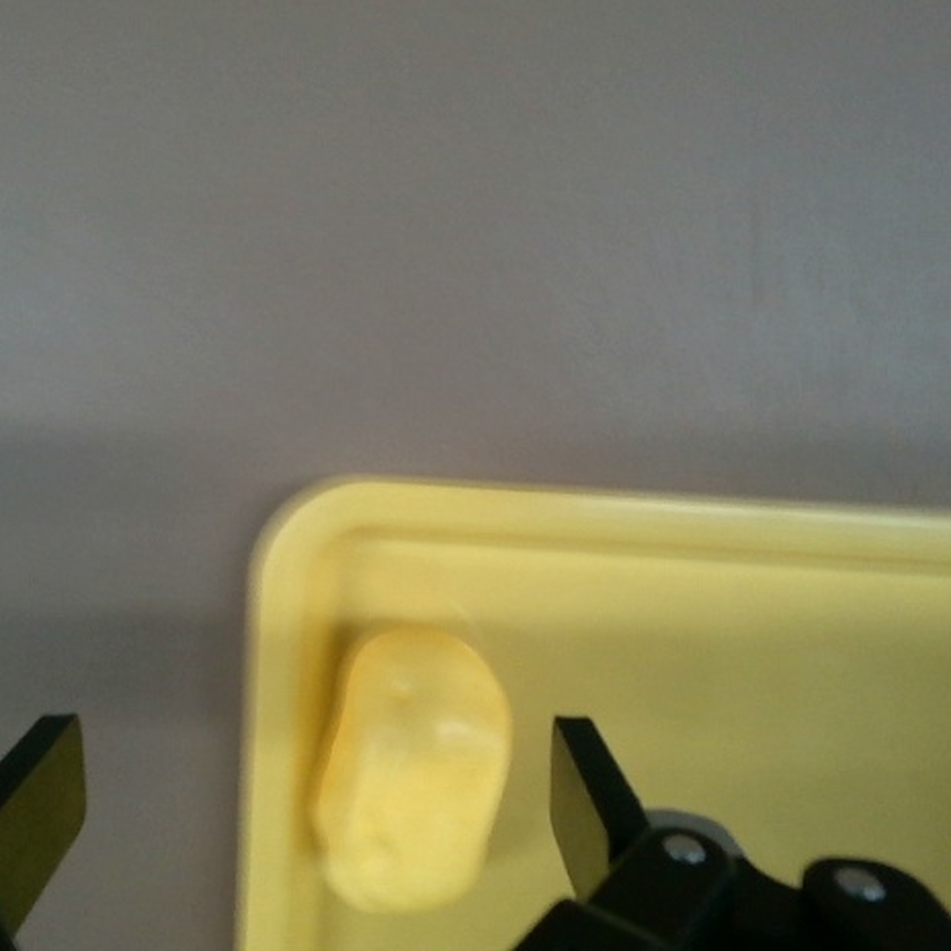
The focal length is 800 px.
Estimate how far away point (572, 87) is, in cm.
27.0
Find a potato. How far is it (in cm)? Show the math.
Position in the image: (412, 765)
Edges: (374, 912), (449, 633)
Span in the image = sqrt((449 - 374)**2 + (912 - 633)**2) = 289 px
Real span ~ 9.7 cm
Depth = focal length * real span / span in the image = 800 * 9.7 / 289 = 26.9 cm
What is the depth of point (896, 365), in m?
0.276
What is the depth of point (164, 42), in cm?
27.7
